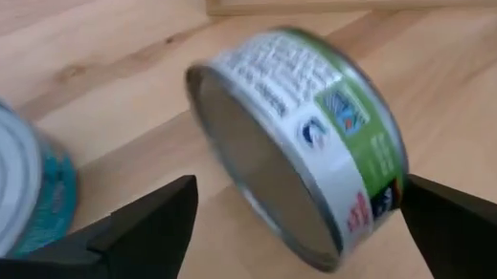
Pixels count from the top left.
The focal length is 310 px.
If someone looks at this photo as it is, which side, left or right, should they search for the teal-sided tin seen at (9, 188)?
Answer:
left
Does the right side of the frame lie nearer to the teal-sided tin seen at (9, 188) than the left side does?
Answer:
no
